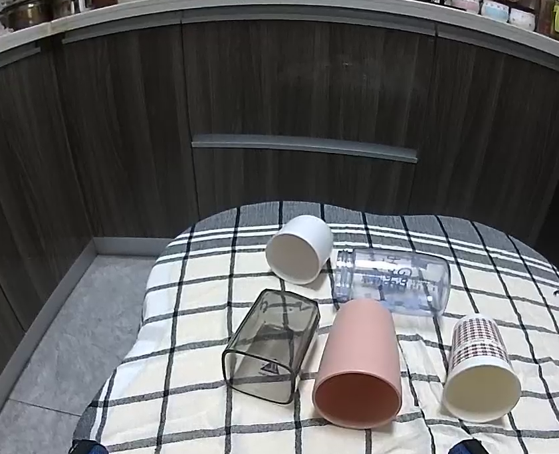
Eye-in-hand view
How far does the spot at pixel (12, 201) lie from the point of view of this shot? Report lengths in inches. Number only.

34

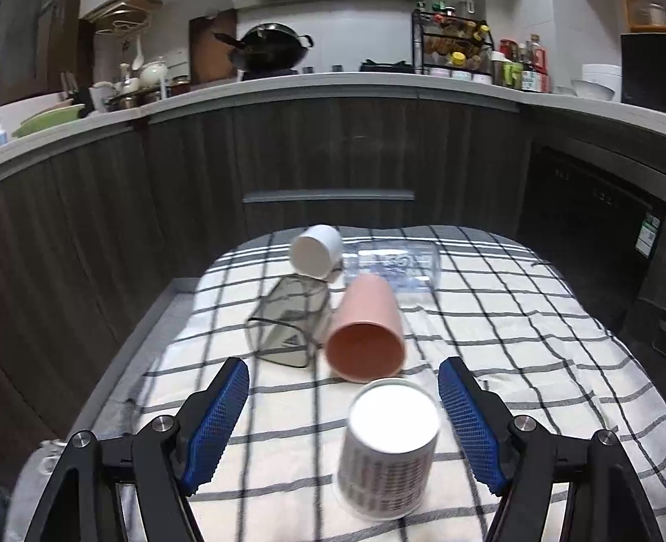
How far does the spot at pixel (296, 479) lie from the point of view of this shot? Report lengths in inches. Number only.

8

